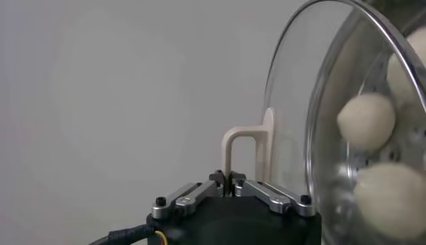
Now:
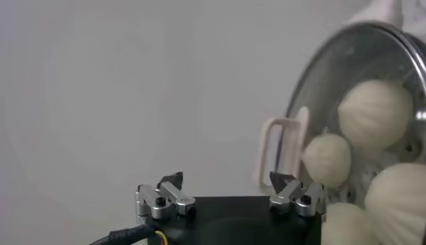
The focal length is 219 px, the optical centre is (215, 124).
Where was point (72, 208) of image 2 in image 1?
[103, 175]
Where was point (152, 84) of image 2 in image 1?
[176, 51]
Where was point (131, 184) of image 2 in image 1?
[158, 152]
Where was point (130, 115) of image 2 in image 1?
[155, 83]
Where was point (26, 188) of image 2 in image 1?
[59, 156]
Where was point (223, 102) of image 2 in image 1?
[249, 68]
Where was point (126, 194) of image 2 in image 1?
[153, 162]
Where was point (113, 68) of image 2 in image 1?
[136, 35]
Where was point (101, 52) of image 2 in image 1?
[124, 18]
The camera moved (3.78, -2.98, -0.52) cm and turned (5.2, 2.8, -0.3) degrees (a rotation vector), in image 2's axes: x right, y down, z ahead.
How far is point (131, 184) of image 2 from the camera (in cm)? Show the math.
Same point in image 1: (158, 152)
Lens distortion: small
Corrected for the turn = (158, 152) rotated by (-5.2, -2.8, 0.3) degrees = (145, 173)
Shift in x = 145 − 131 = 14 px
Pixels from centre = 145 − 215 = -70 px
Depth = (focal length × move right − pixels from centre × move ahead) / shift = (219 × 3.78 − (-70) × (-0.52)) / 14 = (827.82 − 36.4) / 14 = 791.42 / 14 = 56.5 cm
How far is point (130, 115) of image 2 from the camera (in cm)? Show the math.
Same point in image 1: (155, 83)
Lens distortion: small
Corrected for the turn = (155, 83) rotated by (-5.2, -2.8, 0.3) degrees = (144, 103)
Shift in x = 144 − 130 = 14 px
Pixels from centre = 144 − 215 = -71 px
Depth = (focal length × move right − pixels from centre × move ahead) / shift = (219 × 3.78 − (-71) × (-0.52)) / 14 = (827.82 − 36.92) / 14 = 790.9 / 14 = 56.5 cm
